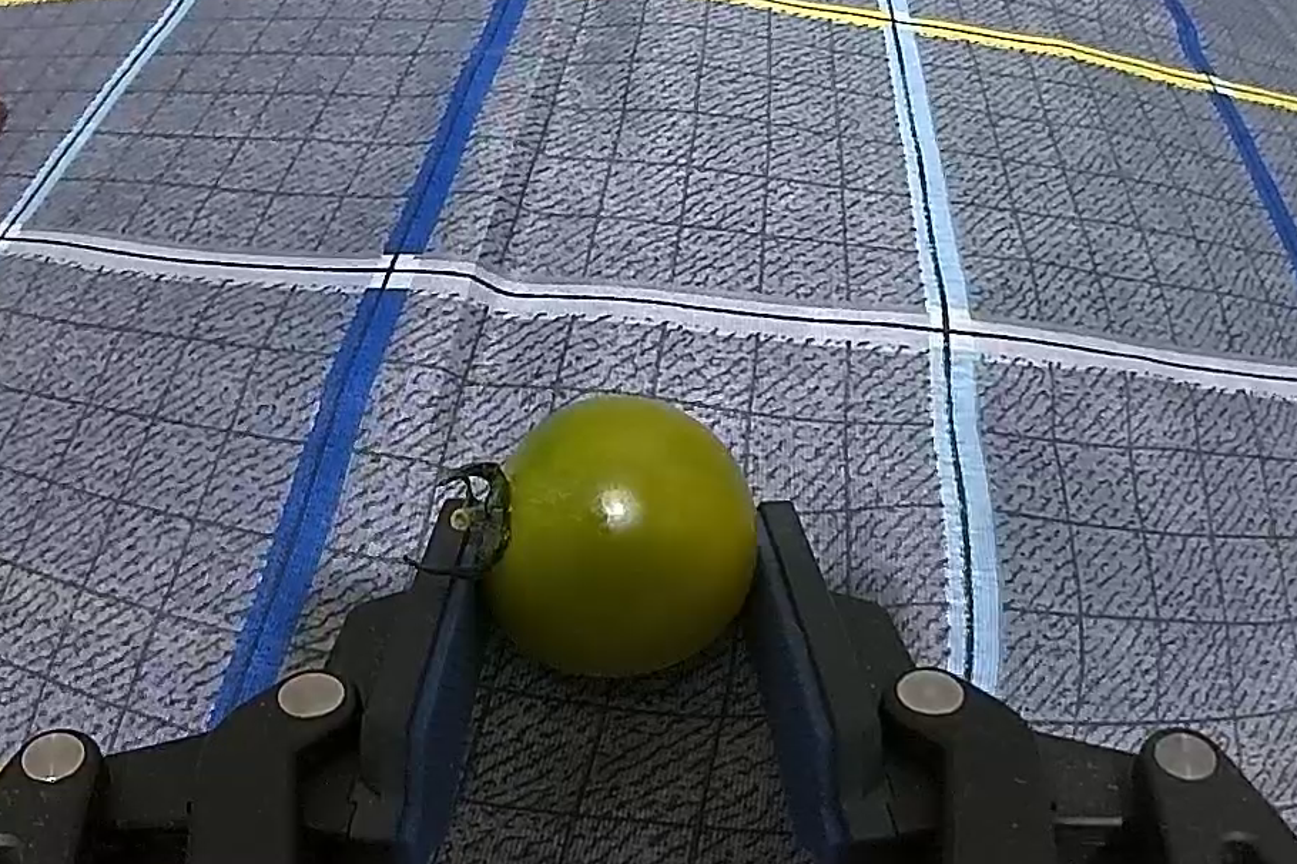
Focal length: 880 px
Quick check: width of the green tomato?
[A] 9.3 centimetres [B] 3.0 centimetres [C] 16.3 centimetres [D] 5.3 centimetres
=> [B] 3.0 centimetres
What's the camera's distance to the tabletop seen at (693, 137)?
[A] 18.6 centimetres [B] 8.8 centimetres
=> [A] 18.6 centimetres
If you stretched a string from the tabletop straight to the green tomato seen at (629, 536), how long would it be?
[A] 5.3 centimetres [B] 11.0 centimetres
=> [B] 11.0 centimetres
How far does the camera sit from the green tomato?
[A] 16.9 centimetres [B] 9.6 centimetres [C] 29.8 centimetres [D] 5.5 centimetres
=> [B] 9.6 centimetres
